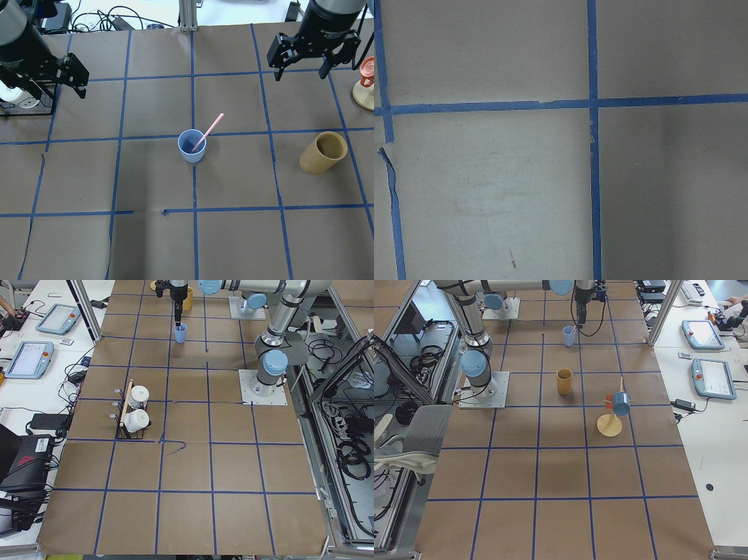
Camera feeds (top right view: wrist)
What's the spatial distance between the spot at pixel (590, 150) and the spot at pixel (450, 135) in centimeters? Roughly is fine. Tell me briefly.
I get 16 centimetres.
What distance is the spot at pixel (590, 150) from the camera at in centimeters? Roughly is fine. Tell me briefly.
Somewhere near 48 centimetres.
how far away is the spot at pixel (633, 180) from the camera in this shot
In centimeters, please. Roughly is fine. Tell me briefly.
Somewhere near 49 centimetres.
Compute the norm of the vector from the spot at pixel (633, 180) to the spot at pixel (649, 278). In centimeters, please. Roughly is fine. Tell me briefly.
Somewhere around 13 centimetres.
